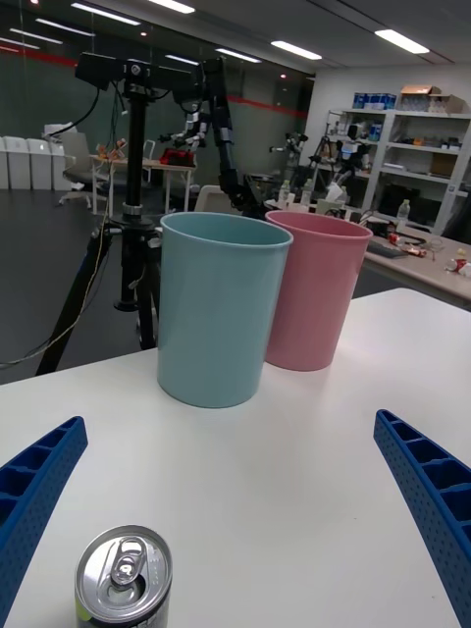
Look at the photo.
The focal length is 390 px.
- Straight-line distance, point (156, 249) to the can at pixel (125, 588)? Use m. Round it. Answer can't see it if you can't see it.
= 0.72
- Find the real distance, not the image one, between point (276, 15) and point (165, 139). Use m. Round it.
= 2.33
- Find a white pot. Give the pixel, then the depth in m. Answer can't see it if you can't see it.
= can't see it
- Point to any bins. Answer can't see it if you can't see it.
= (224, 307)
